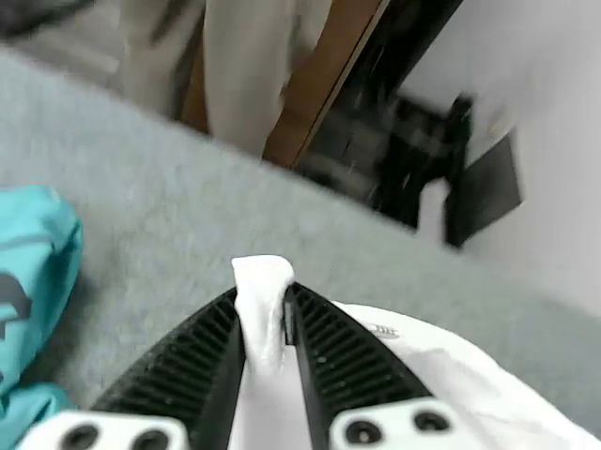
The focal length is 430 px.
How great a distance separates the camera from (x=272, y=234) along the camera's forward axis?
1.487ft

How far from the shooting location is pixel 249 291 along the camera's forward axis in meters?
0.127

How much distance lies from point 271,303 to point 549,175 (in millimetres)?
977

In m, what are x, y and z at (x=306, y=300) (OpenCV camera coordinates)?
(0.005, 0.023, 0.120)

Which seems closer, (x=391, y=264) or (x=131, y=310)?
(x=131, y=310)

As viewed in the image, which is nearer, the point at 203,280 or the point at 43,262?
the point at 43,262

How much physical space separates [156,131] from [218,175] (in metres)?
0.089

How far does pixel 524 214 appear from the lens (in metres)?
0.958

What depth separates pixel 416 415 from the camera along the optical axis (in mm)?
75

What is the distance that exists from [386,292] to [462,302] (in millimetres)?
91

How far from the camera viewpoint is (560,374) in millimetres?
460

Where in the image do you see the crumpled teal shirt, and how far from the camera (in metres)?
[29, 272], 0.300 metres

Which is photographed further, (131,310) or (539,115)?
(539,115)

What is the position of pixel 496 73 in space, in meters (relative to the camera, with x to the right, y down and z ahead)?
(0.593, -0.422, 1.230)

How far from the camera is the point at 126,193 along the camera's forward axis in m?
0.433

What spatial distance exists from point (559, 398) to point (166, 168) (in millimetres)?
481

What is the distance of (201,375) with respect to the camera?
3.57 inches

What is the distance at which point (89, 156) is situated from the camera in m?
0.446
